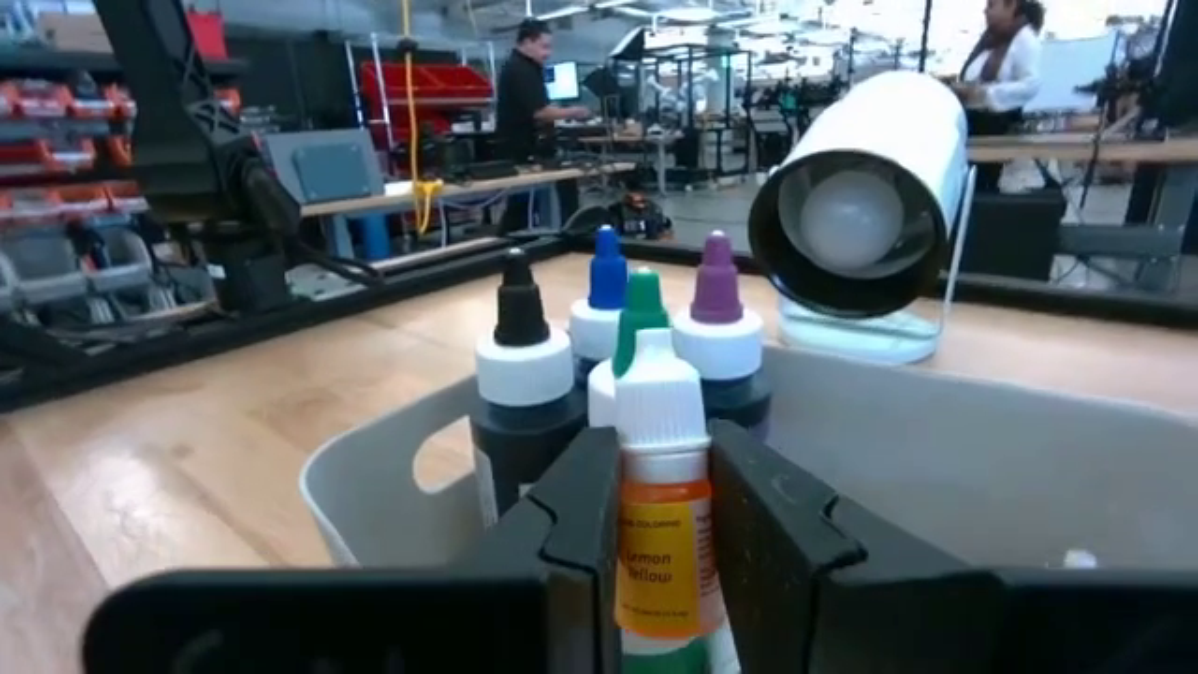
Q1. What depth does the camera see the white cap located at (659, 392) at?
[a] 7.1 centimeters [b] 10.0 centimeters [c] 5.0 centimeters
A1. [b]

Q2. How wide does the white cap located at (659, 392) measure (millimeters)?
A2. 14 millimeters

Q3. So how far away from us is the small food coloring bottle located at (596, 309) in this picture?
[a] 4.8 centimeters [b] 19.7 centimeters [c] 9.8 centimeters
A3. [b]

